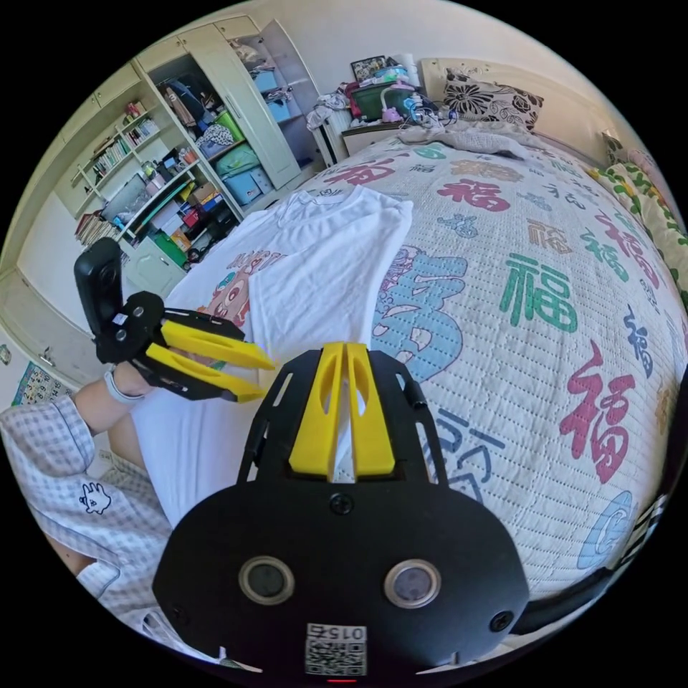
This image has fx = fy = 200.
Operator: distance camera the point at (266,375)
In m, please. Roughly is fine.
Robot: Approximately 0.20 m
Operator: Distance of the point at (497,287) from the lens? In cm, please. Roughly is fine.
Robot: Approximately 16 cm
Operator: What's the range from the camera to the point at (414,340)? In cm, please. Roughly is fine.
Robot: Approximately 17 cm
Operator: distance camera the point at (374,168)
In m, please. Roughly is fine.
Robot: Approximately 0.40 m
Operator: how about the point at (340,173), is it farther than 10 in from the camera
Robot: Yes
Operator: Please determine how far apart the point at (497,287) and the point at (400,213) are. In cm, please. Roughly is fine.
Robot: Approximately 18 cm
